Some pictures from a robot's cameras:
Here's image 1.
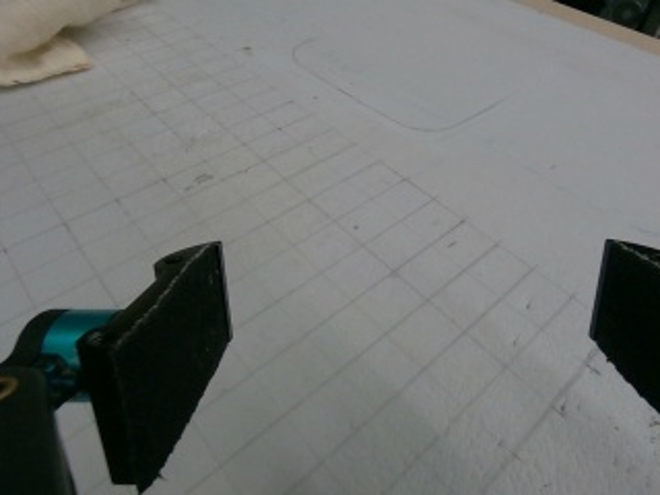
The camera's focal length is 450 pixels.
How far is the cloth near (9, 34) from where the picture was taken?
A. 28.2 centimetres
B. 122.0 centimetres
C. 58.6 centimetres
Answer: A
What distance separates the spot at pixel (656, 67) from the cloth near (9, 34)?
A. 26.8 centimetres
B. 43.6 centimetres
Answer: B
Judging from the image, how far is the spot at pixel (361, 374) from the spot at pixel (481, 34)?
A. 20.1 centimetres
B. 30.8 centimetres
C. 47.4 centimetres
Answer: B
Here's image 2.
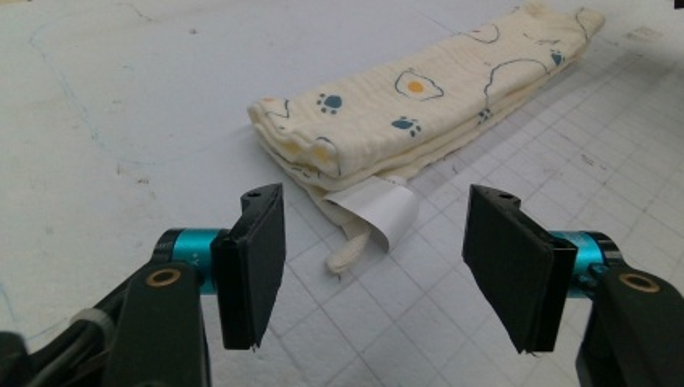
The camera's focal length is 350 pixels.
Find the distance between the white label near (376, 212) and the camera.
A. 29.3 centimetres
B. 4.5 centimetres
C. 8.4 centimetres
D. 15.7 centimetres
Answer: D
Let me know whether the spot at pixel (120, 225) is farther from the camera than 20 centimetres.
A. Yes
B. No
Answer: B
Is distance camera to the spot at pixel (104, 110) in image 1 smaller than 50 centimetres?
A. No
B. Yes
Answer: B
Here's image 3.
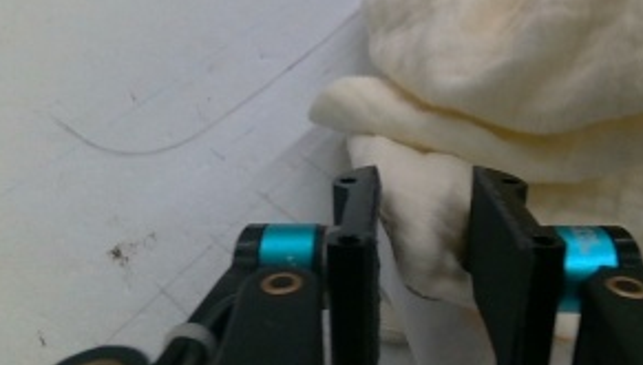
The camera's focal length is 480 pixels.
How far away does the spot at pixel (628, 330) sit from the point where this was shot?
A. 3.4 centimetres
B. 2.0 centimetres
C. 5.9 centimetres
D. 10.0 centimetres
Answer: C
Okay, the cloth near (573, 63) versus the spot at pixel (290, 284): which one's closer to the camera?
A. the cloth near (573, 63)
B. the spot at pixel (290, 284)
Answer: B
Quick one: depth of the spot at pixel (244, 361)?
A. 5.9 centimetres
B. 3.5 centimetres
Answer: A
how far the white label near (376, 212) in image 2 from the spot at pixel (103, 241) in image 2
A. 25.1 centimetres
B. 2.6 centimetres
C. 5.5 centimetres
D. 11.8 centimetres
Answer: D
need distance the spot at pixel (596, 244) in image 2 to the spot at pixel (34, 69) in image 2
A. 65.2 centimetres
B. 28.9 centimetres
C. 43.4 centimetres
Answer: B
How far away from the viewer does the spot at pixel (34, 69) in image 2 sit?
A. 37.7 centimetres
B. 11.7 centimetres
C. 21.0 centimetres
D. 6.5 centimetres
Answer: C
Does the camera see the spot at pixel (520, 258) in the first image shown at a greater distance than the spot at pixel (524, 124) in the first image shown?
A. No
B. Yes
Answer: A
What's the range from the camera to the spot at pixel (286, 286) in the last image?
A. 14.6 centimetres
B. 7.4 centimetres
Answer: B
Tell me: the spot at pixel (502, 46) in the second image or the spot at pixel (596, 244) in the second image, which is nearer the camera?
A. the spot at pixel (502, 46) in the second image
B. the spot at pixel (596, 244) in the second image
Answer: B
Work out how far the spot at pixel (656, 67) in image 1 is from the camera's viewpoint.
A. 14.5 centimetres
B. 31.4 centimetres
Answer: B
